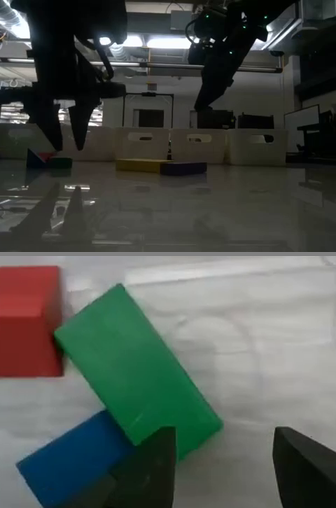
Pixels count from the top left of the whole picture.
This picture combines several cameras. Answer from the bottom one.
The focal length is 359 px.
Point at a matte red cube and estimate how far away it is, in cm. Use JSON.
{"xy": [6, 320], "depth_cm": 11.5}
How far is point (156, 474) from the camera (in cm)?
7.8
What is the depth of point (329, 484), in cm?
6.9
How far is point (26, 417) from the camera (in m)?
0.134
